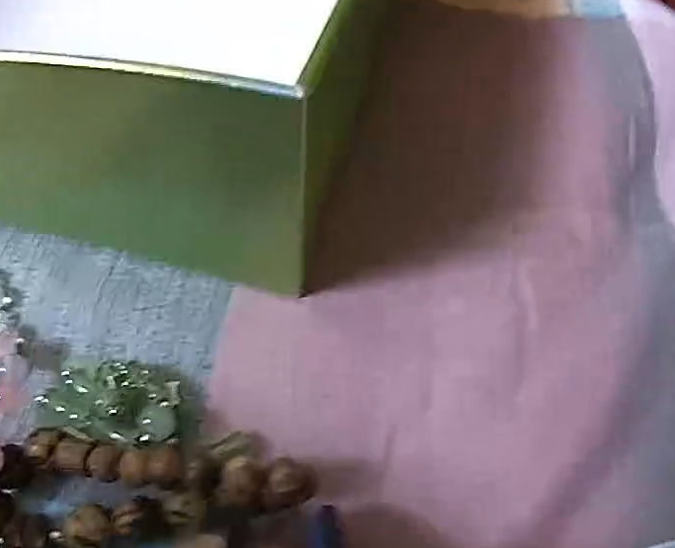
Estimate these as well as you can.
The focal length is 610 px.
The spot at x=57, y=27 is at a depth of 8in.
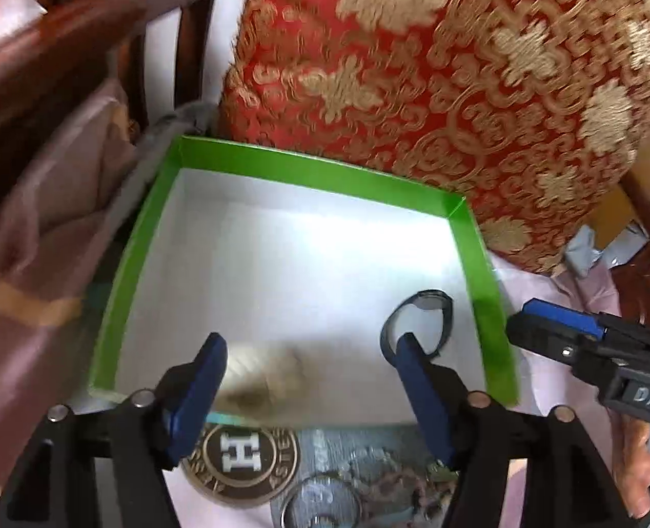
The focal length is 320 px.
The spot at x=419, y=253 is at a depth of 12in.
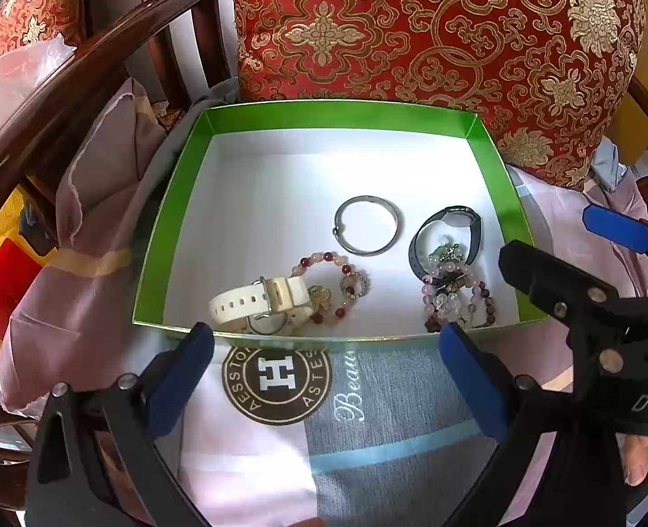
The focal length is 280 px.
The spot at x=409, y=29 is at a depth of 6in.
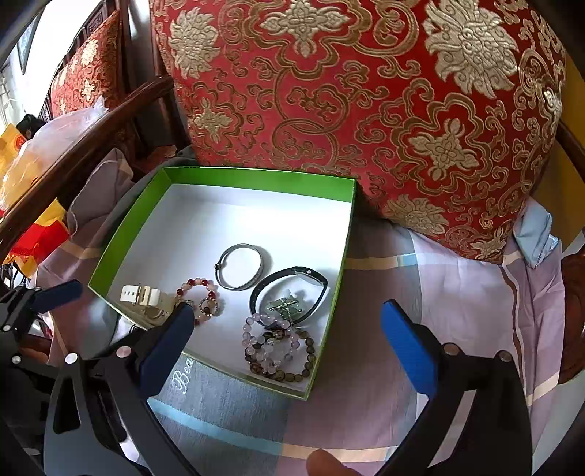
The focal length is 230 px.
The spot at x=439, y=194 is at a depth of 7in.
